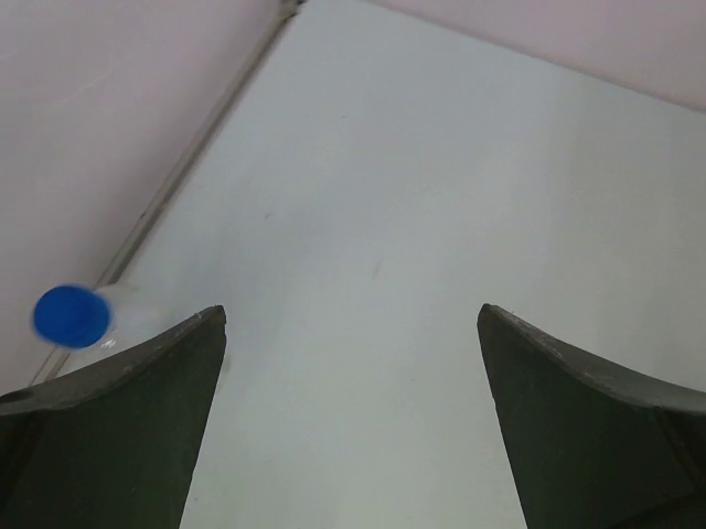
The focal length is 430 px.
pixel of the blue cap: (72, 316)
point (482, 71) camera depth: 593 millimetres
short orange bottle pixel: not in the image
